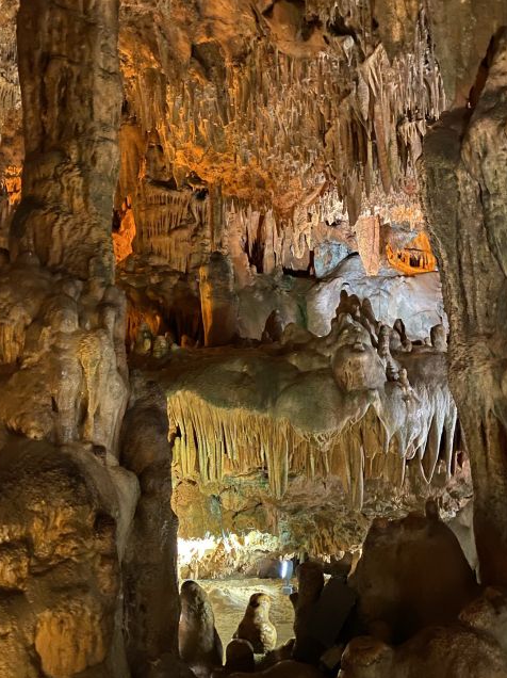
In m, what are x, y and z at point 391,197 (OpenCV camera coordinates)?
(1.97, -2.02, 11.63)

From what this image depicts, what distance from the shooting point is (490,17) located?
487cm

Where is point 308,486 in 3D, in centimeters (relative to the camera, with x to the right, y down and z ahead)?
(70, 189, 1042)

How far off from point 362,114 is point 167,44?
225 centimetres

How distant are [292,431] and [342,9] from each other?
4.15 m

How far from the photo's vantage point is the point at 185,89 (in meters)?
9.32

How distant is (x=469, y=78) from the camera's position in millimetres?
4918

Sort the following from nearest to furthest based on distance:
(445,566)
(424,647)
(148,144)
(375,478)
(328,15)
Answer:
(424,647) → (445,566) → (328,15) → (375,478) → (148,144)

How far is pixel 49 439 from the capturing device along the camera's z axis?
169 inches

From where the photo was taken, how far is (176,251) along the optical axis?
11.8 m

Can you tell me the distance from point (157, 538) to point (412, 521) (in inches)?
60.5

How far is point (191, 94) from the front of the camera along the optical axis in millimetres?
9380

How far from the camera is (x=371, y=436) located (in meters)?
8.73

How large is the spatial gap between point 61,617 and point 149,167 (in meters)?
8.87

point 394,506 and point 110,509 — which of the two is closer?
point 110,509

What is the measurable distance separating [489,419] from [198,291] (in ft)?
24.1

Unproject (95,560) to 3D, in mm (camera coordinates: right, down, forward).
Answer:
(-788, 1100, 4054)

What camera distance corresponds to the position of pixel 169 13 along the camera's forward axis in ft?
25.9

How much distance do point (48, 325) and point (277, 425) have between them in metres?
4.37

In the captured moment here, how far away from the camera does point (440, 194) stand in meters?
4.72

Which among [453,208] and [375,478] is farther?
[375,478]

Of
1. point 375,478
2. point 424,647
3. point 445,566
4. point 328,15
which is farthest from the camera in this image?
point 375,478
